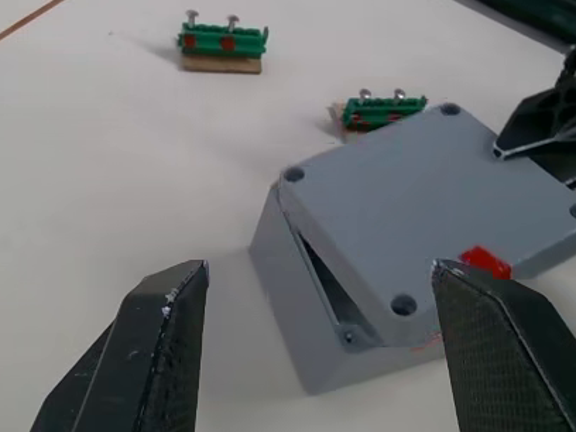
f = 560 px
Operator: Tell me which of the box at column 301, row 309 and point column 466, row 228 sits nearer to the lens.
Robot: That's point column 466, row 228.
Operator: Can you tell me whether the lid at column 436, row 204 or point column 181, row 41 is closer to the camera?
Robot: The closer one is the lid at column 436, row 204.
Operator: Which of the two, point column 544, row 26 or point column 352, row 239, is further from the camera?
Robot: Point column 544, row 26 is further.
